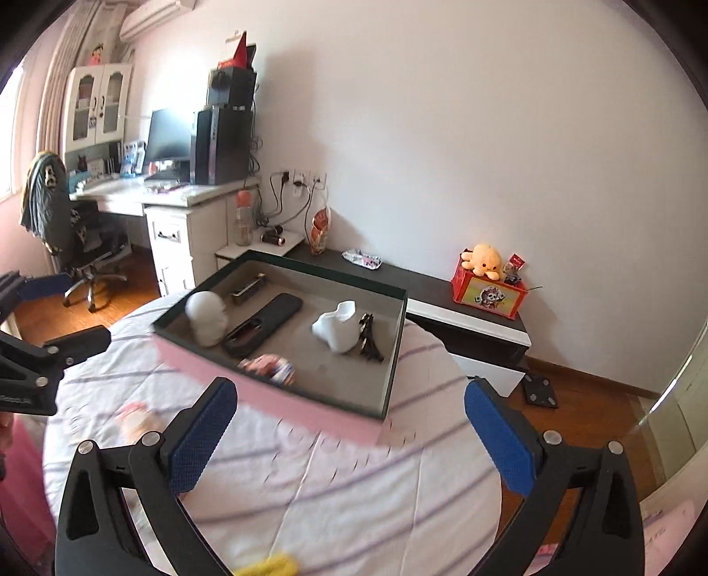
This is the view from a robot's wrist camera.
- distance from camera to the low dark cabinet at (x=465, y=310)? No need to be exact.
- 1.12 m
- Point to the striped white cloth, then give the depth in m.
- (x=336, y=488), 0.21 m
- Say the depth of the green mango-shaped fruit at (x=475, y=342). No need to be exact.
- not in the image
